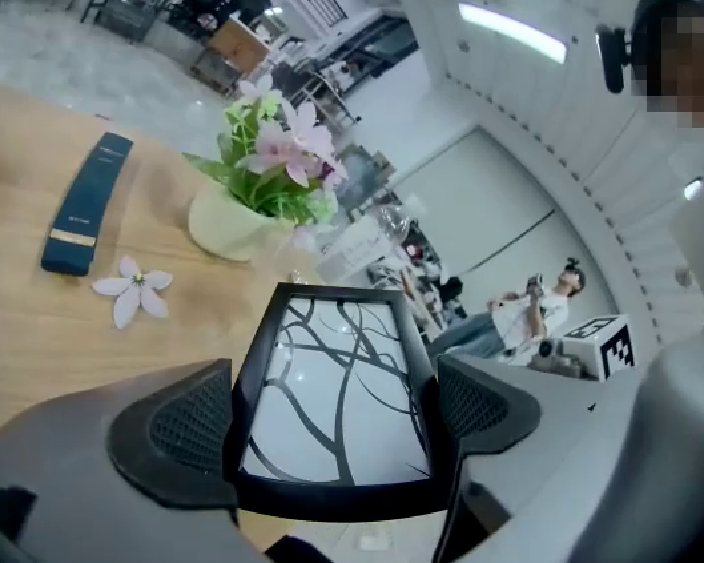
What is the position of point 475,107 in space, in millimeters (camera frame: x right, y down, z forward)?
(2037, -2674, 2275)

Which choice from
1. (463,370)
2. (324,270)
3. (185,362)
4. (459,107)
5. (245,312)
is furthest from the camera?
(459,107)

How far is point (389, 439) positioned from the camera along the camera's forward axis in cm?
7.8

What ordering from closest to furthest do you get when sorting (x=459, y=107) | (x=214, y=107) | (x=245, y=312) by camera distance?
1. (x=245, y=312)
2. (x=214, y=107)
3. (x=459, y=107)

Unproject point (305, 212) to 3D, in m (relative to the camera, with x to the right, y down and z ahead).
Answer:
(-0.054, -0.081, 0.222)

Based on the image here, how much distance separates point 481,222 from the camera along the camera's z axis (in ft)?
8.281

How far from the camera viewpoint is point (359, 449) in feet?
0.247

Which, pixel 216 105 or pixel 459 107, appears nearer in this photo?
pixel 216 105

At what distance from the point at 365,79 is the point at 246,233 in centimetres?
570.2

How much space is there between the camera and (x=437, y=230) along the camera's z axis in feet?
9.178

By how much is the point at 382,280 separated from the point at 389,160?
7.194ft

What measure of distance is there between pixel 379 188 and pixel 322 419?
10.301 ft

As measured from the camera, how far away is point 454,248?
2701mm

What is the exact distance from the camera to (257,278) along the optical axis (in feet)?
0.858

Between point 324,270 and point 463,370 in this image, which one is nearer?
point 463,370

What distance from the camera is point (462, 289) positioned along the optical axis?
2.444 meters

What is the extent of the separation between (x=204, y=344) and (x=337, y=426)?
157mm

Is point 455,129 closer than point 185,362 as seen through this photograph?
No

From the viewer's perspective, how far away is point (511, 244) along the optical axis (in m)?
2.349

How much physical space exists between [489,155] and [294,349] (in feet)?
11.932

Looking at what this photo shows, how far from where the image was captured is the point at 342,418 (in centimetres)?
8.3

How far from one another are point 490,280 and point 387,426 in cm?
303.2

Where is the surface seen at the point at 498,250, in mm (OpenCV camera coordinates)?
(1986, -374, 2432)
